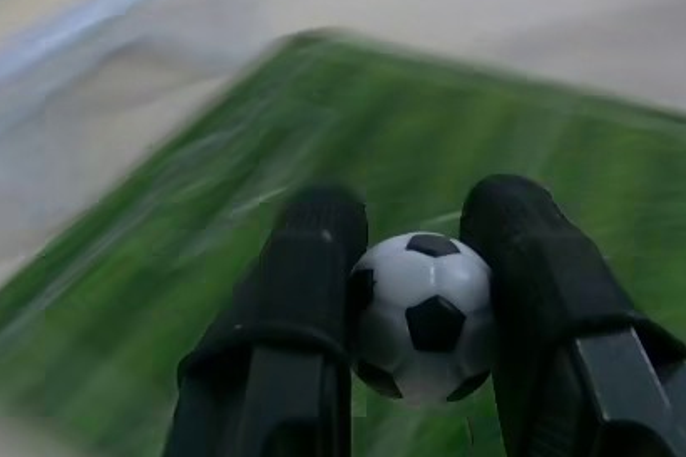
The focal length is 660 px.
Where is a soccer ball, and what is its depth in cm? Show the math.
Pixel: (420, 317)
Opposite edges: (416, 233), (426, 401)
Span in the image = √((426 - 416)² + (401 - 233)²) = 168 px
True span ≈ 2.1 cm
Depth = focal length × true span / span in the image = 660 × 2.1 / 168 = 8.2 cm
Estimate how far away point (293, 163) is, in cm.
24.1
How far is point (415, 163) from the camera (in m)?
0.237
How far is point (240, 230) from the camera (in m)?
0.215
